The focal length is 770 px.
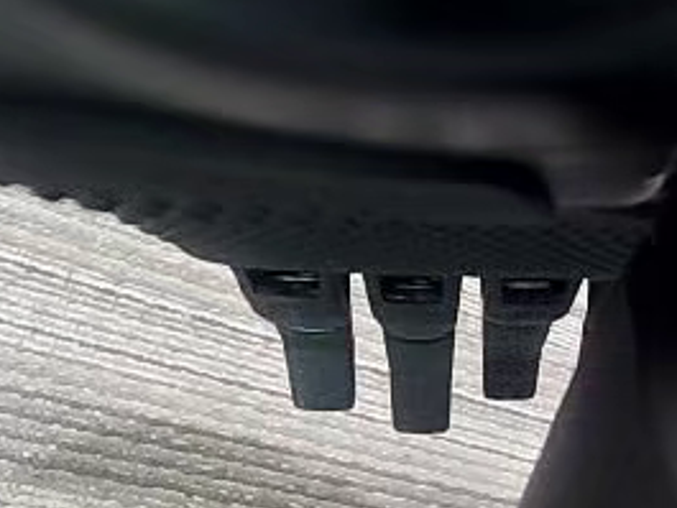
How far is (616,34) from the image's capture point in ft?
0.17

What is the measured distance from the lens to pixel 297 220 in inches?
2.86

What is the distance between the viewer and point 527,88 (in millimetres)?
56

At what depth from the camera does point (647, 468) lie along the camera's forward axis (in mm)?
62

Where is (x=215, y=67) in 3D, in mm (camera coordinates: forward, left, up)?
(58, 8, 12)

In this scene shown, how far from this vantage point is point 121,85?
6.0cm

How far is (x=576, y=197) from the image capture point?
6.4 centimetres

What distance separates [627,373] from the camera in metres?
0.07

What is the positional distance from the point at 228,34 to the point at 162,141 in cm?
1.1

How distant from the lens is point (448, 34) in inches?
2.12

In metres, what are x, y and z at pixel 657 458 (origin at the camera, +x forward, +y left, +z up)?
(0.061, -0.027, -0.017)

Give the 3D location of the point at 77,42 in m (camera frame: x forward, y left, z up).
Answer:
(0.058, 0.016, 0.013)

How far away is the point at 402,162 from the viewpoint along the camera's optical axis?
0.204 ft
